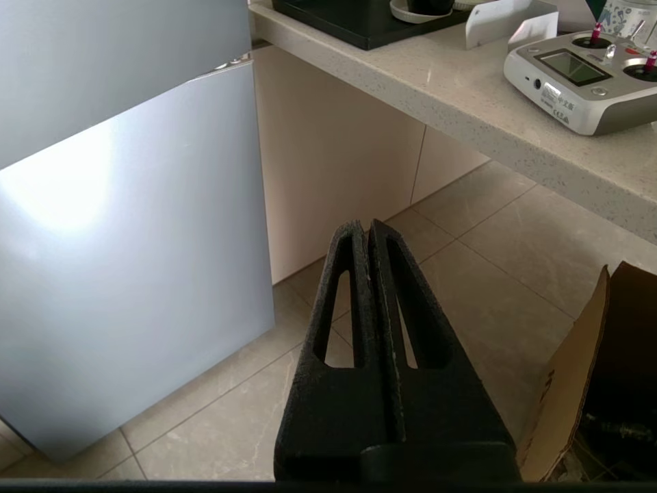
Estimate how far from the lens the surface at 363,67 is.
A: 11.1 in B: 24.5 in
B
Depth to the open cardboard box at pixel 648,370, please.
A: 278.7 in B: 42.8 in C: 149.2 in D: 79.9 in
B
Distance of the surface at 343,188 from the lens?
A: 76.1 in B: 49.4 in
B
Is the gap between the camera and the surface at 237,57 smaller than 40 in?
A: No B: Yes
B
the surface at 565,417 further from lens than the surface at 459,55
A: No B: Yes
B
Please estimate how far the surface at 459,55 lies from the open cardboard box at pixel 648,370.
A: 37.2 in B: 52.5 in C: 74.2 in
A
